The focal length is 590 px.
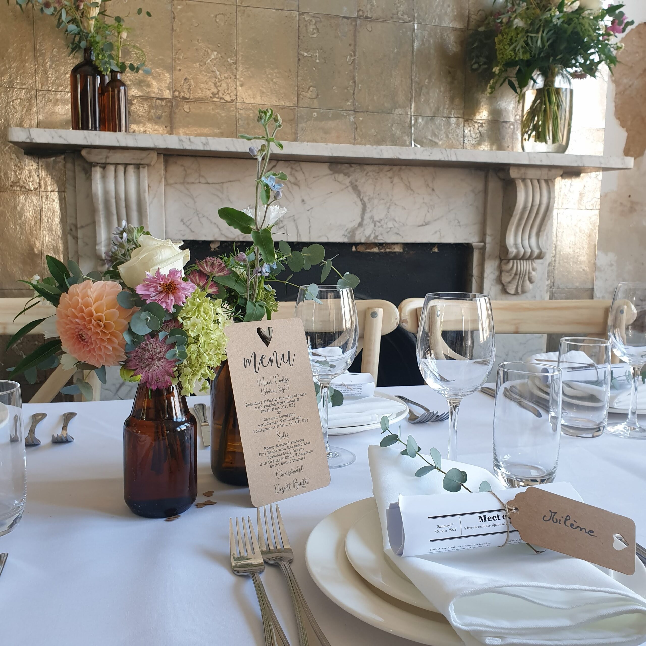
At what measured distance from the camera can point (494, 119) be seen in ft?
8.44

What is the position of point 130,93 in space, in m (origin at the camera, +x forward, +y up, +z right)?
(2.26, 0.88, -0.74)

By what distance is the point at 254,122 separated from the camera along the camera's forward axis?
2373 millimetres

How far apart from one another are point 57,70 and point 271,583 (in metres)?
2.28

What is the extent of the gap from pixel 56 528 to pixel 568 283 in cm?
269

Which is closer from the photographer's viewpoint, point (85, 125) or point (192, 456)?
point (192, 456)

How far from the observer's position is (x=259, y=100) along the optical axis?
92.7 inches

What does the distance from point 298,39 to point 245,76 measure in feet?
0.87

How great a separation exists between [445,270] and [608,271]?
2.85ft

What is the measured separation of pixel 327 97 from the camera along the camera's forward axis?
2.41 meters

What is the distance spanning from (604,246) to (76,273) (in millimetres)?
2858

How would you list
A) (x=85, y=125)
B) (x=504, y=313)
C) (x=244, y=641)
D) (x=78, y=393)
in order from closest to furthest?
(x=244, y=641) < (x=78, y=393) < (x=504, y=313) < (x=85, y=125)

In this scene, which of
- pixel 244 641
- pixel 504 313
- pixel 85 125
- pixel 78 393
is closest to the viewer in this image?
pixel 244 641

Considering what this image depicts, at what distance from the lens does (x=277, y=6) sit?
91.5 inches

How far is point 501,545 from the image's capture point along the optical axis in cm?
44

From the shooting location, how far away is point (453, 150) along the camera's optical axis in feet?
7.70

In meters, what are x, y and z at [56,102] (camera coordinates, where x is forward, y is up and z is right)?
(2.20, 0.83, -1.00)

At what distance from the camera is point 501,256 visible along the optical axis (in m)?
2.65

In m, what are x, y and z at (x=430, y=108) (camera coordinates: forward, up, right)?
(2.51, 0.92, 0.46)

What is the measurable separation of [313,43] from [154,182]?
0.86m

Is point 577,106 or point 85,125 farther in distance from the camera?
point 577,106

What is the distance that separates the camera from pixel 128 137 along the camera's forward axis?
206 centimetres

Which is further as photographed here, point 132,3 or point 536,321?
point 132,3
